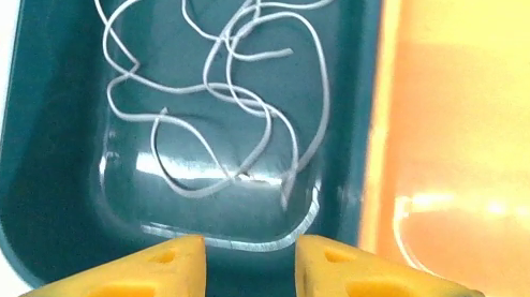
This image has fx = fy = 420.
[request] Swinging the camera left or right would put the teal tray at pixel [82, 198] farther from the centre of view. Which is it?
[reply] Right.
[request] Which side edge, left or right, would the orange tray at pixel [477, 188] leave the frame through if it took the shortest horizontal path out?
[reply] Right.
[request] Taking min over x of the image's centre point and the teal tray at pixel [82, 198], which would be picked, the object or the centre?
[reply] The object.
